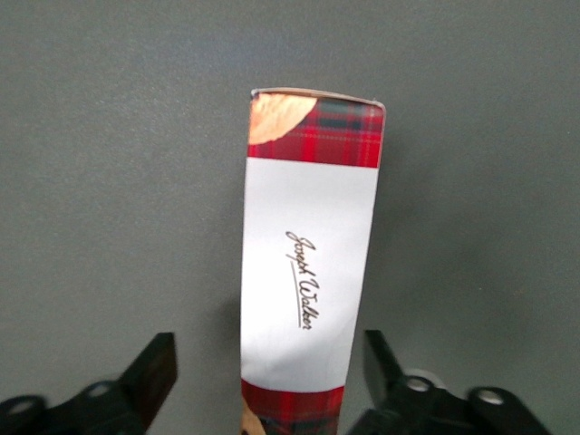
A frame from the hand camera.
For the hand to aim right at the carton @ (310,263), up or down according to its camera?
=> up
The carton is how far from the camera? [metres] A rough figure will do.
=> 0.12
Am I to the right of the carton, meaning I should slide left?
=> no
